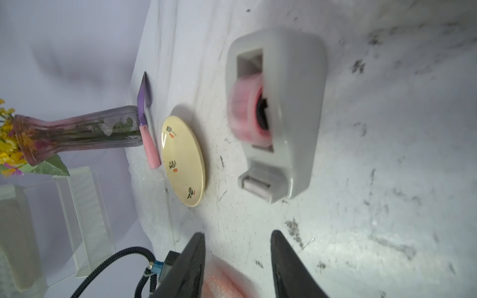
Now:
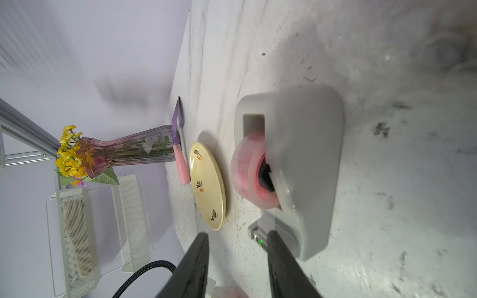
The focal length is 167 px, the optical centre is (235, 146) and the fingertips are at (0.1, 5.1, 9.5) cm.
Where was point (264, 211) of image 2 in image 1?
[252, 161]
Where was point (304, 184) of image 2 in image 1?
[296, 118]
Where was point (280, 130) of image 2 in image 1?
[279, 61]
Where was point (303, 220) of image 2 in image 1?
[293, 154]
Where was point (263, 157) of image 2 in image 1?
[259, 93]
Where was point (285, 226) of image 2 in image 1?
[274, 170]
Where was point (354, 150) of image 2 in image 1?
[335, 90]
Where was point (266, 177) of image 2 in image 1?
[262, 114]
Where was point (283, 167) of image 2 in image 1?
[281, 97]
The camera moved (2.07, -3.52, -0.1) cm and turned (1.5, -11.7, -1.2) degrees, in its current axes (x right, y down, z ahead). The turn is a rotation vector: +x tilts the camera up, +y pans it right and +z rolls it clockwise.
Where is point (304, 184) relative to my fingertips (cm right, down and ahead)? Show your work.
Match in image 1: (296, 118)
Lens distortion: small
Corrected for the turn = (296, 118) rotated by (-1.5, 11.7, 1.2) degrees = (339, 122)
Shift in y = 122 - 184 = -62 px
Pixels from centre = 122 - 146 = -24 px
Depth = (focal length * move down - pixels from centre * move ahead) / shift = (167 * (-3.52) - (-24) * (-0.1)) / (-62) = (-587.84 - 2.4) / (-62) = -590.24 / (-62) = 9.5 cm
Right of the camera: about 3.9 cm
Down from the camera: about 2.0 cm
Offset = (right, down, depth) - fingertips = (3.9, 2.0, 9.5) - (0.1, 5.1, 9.5) = (3.8, -3.1, 0.0) cm
If I closed now, would that point be between the fingertips? no
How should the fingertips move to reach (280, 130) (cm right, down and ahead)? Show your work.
Match in image 1: (279, 61)
Lens distortion: small
Corrected for the turn = (279, 61) rotated by (-1.5, 11.7, 1.2) degrees = (319, 61)
Shift in y = 61 - 130 = -69 px
Pixels from centre = 61 - 146 = -85 px
Depth = (focal length * move down - pixels from centre * move ahead) / shift = (167 * (-3.52) - (-85) * (-0.1)) / (-69) = (-587.84 - 8.5) / (-69) = -596.34 / (-69) = 8.6 cm
Right of the camera = (x - centre x) * depth / focal length = (280 - 235) * 8.6 / 167 = 2.3 cm
Down from the camera = (y - centre y) * depth / focal length = (130 - 146) * 8.6 / 167 = -0.8 cm
Offset = (right, down, depth) - fingertips = (2.3, -0.8, 8.6) - (0.1, 5.1, 9.5) = (2.2, -5.9, -0.9) cm
If I closed now, would that point be between the fingertips? no
